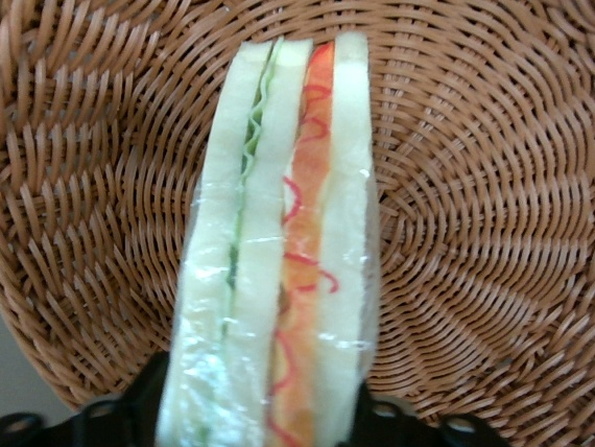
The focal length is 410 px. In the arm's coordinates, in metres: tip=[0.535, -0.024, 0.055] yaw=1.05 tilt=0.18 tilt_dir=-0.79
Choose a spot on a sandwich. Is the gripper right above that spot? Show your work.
Sandwich: at (257, 431)
Where the gripper would land: (266, 312)
Error right in the picture ≈ 0.007 m (measured in the arm's xy plane; from this camera angle, the point appears left of the landing spot)
Error up in the picture ≈ 0.020 m (measured in the arm's xy plane; from this camera angle, the point appears below the landing spot)
Picture right, in the arm's axes = (cos(yaw), sin(yaw)) = (cos(1.05), sin(1.05)) = (0.498, 0.867)
Picture up, in the arm's axes = (-sin(yaw), cos(yaw)) = (-0.867, 0.498)
Move = error right * picture right + error up * picture up = 0.007 * (0.498, 0.867) + 0.020 * (-0.867, 0.498) = (-0.014, 0.016) m
Goal = tip + move = (0.535, -0.024) + (-0.014, 0.016) = (0.521, -0.008) m
Distance to move = sqrt((-0.014)^2 + 0.016^2) = 0.021 m
Lined up (within 0.02 m)? 0.021 >= 0.02, so no
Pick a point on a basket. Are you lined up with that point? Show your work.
Basket: at (492, 191)
Where the gripper would land: (266, 312)
Error right in the picture ≈ 0.101 m
Error up in the picture ≈ 0.063 m
Picture right, in the arm's axes = (cos(yaw), sin(yaw)) = (cos(1.05), sin(1.05)) = (0.498, 0.867)
Picture up, in the arm's axes = (-sin(yaw), cos(yaw)) = (-0.867, 0.498)
Move = error right * picture right + error up * picture up = 0.101 * (0.498, 0.867) + 0.063 * (-0.867, 0.498) = (-0.004, 0.119) m
Goal = tip + move = (0.535, -0.024) + (-0.004, 0.119) = (0.531, 0.095) m
Distance to move = sqrt((-0.004)^2 + 0.119^2) = 0.119 m
Lined up (within 0.02 m)? 0.119 >= 0.02, so no
